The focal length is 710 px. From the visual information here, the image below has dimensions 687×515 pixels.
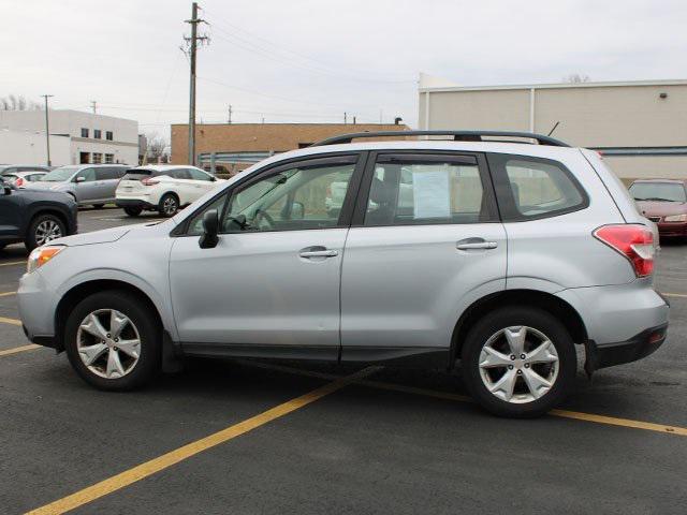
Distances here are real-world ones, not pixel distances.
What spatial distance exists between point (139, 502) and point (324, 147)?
8.80 ft

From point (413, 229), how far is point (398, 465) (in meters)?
1.54

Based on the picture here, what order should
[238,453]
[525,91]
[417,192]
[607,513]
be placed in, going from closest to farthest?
1. [607,513]
2. [238,453]
3. [417,192]
4. [525,91]

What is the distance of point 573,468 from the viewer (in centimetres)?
385

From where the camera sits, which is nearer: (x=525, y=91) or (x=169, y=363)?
(x=169, y=363)

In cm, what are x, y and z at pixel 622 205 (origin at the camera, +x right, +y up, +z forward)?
(179, 33, 456)

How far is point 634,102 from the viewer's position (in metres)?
26.1

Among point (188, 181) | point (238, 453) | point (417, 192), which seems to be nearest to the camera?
point (238, 453)

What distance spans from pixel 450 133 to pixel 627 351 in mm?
1860

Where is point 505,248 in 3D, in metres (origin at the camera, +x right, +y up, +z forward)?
(1.03, 0.06, 4.50)

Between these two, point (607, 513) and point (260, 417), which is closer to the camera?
point (607, 513)

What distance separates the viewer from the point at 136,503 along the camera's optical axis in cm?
340

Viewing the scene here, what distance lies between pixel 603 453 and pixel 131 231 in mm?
3514

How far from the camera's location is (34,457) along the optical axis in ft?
12.9

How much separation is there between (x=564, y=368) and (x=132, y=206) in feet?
64.1

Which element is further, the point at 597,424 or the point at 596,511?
the point at 597,424

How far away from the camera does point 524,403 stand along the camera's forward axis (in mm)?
4547

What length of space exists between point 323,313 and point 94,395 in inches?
70.4

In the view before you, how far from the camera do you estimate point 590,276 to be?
4.42 m

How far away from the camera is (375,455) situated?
4.01m

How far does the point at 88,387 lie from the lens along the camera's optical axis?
17.2 feet

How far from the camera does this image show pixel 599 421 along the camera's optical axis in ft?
15.2

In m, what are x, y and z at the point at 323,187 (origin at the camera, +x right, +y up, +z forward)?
(-0.14, 0.49, 4.99)
